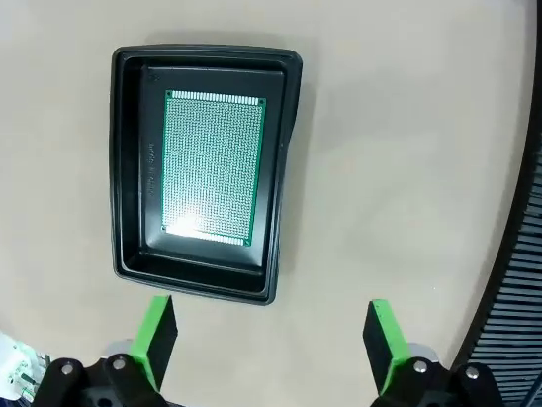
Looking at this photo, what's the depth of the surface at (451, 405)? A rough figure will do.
Roughly 8 cm
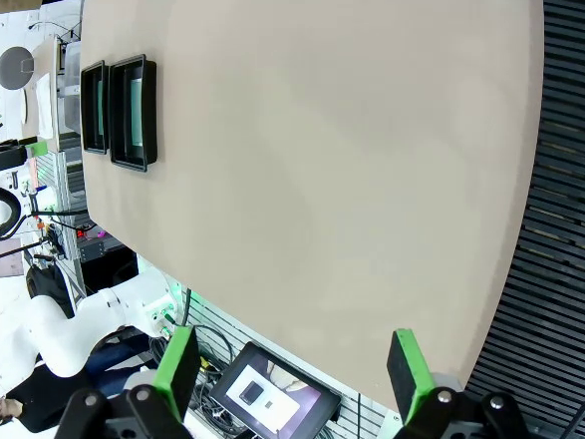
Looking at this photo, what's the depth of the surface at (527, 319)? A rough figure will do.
Roughly 23 cm
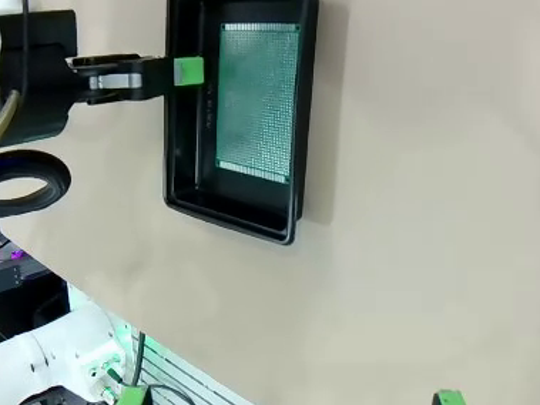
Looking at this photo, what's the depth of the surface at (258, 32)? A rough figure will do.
Roughly 38 cm
